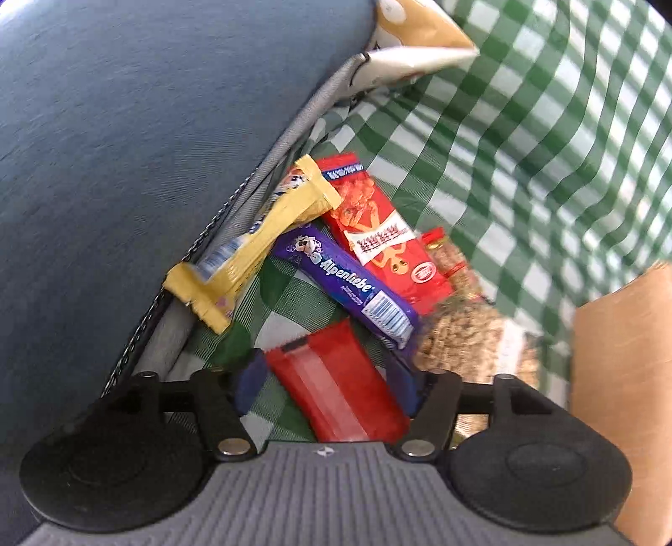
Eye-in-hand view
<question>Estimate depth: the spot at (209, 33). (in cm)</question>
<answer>8.8 centimetres</answer>
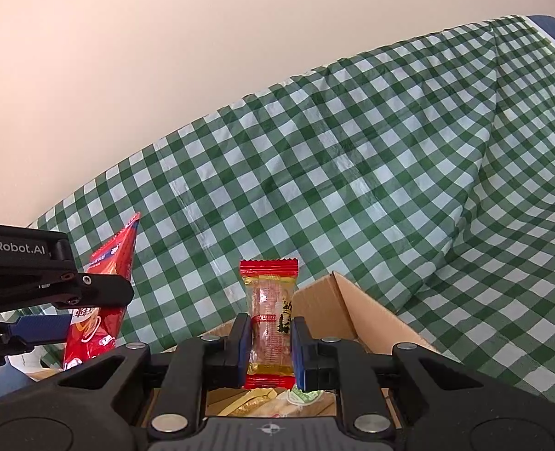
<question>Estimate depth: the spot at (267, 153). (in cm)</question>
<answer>66.4 centimetres</answer>
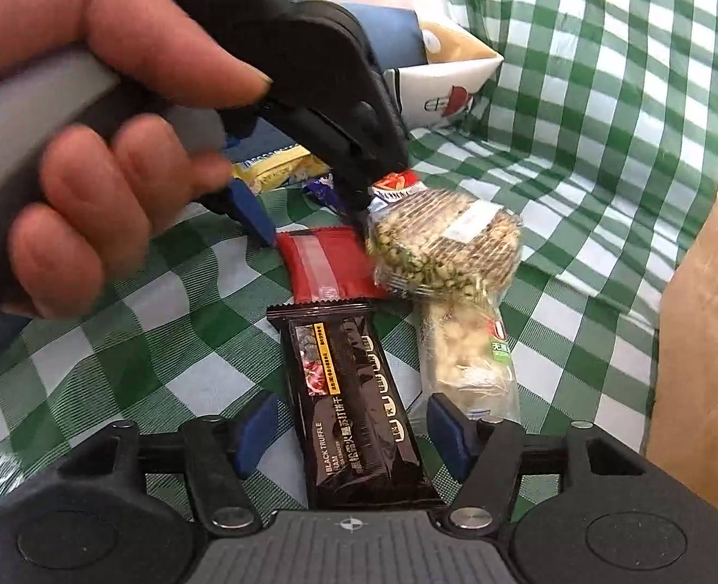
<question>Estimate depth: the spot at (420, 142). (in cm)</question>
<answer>42.4 centimetres</answer>
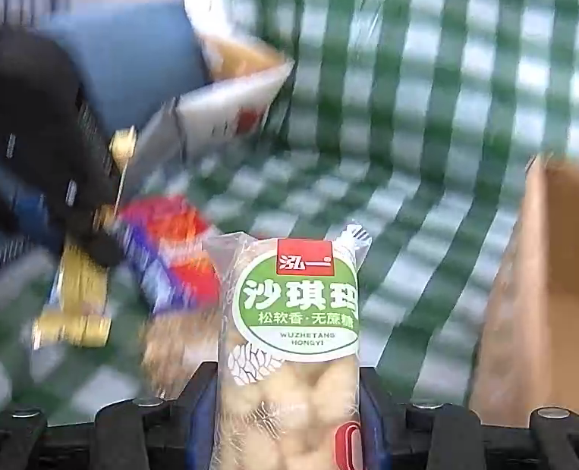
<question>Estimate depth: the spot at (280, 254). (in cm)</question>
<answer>15.2 centimetres</answer>
